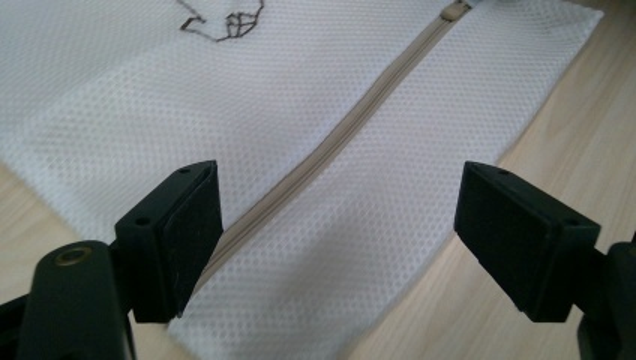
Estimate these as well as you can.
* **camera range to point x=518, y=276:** 8.1 cm
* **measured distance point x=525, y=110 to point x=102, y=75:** 26.0 cm
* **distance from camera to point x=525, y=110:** 20.2 cm
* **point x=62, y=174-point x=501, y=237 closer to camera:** Point x=501, y=237
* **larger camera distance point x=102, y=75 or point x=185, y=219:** Point x=102, y=75
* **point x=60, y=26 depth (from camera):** 20.2 cm
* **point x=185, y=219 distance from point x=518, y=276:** 8.4 cm
